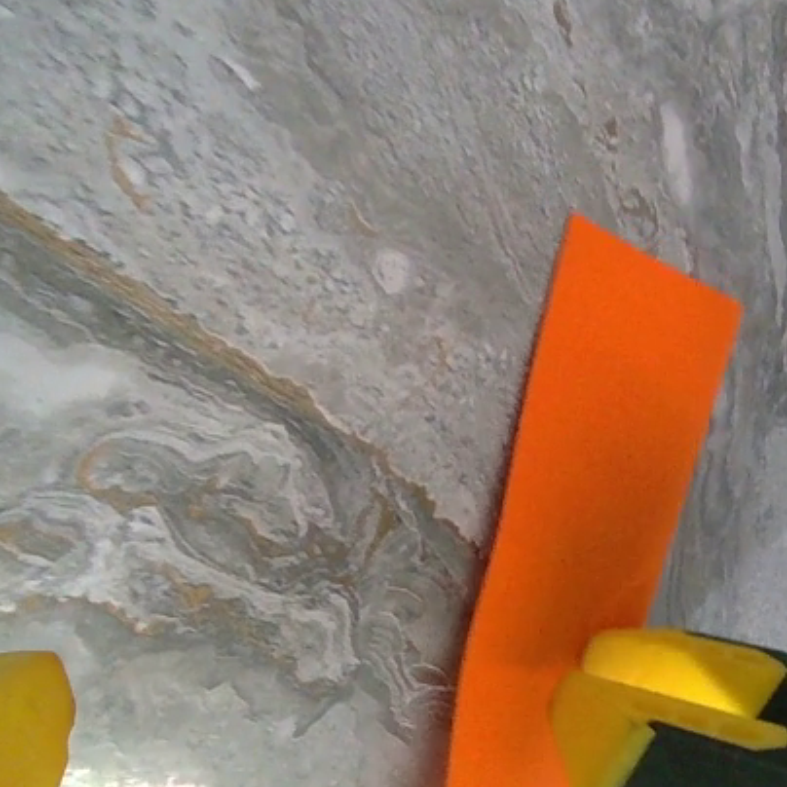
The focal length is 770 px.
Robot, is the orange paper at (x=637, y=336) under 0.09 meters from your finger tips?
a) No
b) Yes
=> a
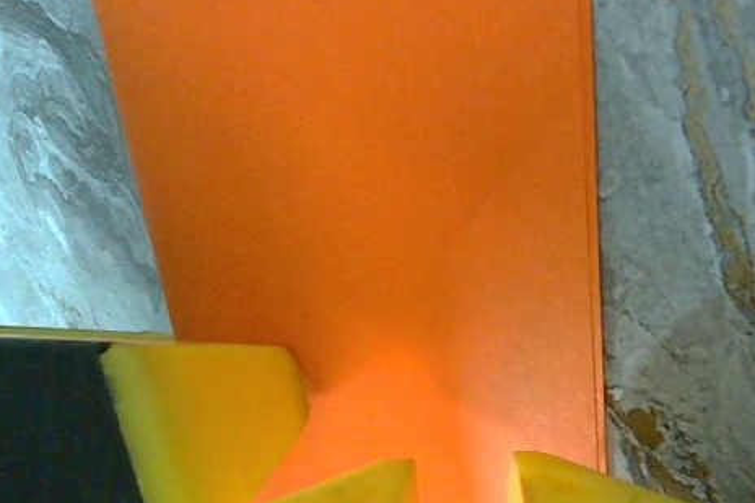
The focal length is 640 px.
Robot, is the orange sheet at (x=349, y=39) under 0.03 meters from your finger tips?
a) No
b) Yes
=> a
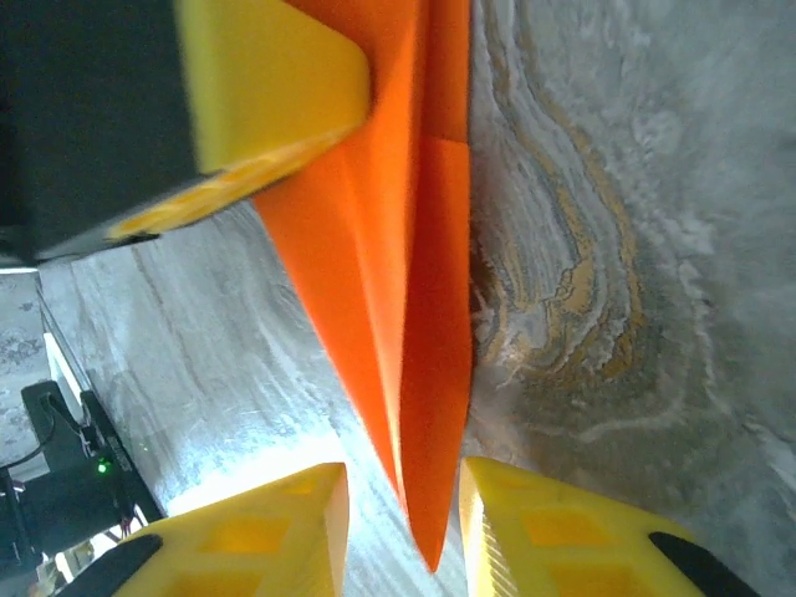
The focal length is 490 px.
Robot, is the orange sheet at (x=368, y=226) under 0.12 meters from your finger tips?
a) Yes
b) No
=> a
